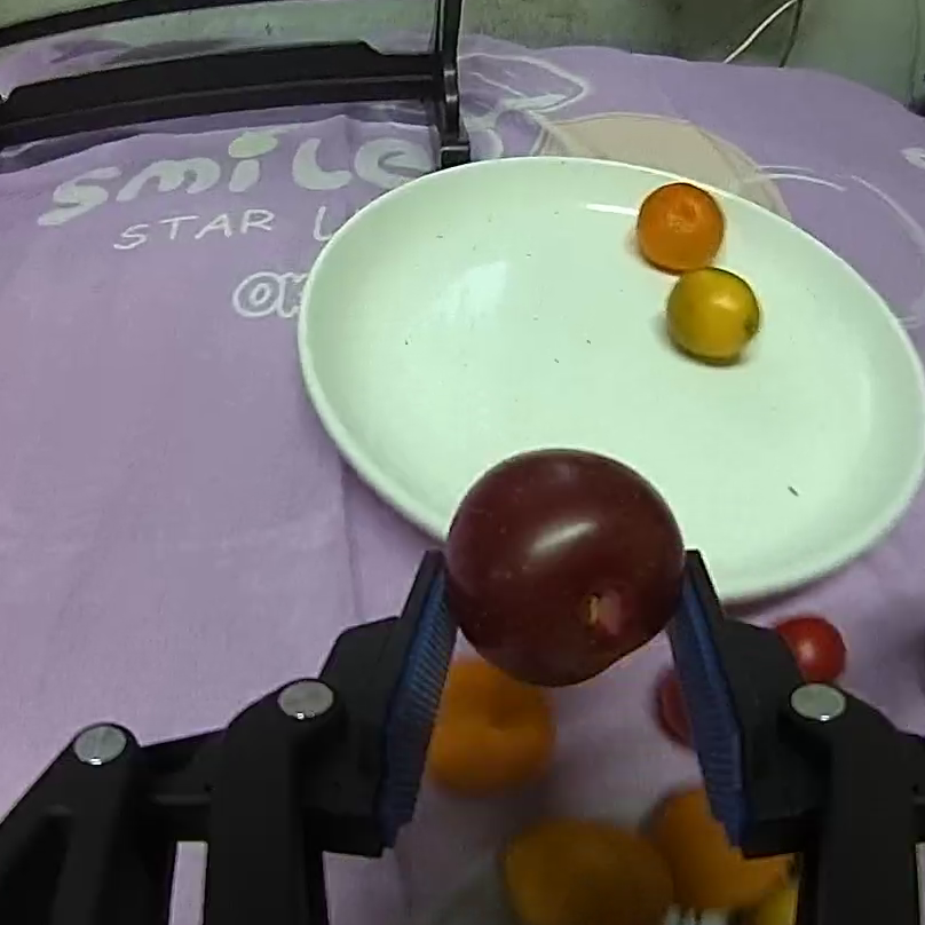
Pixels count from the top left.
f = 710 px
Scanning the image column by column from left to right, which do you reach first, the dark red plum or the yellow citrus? the dark red plum
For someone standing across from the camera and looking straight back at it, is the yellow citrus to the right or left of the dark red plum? left
